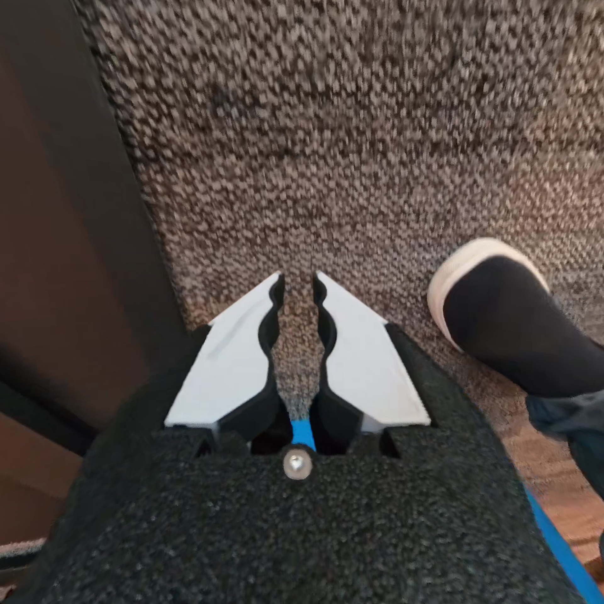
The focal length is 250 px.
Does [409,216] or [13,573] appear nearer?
[409,216]

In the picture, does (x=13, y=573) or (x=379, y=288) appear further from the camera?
(x=13, y=573)

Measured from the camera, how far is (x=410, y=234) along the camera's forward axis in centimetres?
24.3

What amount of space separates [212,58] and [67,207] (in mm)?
143

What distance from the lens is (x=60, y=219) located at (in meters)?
0.185

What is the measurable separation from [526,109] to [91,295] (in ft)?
1.272

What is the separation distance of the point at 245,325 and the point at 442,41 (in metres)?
0.231

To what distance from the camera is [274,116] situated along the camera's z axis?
0.182m

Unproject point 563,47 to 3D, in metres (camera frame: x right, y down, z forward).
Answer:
(0.187, -0.183, 0.182)

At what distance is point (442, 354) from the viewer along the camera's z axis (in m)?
0.341

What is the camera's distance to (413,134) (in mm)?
198

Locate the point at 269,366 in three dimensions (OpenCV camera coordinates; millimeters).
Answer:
(-10, 20, 78)

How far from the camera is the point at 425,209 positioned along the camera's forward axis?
0.232 m

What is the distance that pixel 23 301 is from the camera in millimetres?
212

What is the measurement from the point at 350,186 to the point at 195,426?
0.208 meters

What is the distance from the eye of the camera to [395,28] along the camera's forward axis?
16.5cm

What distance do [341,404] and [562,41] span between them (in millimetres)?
297

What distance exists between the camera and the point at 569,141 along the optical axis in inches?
8.53

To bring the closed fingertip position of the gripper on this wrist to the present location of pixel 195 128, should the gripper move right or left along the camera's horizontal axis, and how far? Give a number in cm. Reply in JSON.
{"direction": "left", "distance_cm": 7.5}

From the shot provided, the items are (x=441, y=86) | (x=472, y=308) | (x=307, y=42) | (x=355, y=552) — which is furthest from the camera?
(x=472, y=308)

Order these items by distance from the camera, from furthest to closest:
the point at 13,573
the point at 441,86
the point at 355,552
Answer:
the point at 13,573 → the point at 441,86 → the point at 355,552

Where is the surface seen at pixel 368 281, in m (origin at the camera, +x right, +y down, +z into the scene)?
(0.070, -0.021, 0.266)

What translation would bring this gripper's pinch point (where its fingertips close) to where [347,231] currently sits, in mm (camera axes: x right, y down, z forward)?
(42, -49, 81)

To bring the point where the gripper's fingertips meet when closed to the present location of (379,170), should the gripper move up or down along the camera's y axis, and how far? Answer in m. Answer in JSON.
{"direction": "up", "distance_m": 0.093}

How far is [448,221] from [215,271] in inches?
8.91

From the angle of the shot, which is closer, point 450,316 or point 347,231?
point 347,231

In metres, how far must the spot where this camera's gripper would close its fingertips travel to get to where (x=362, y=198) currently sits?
0.113
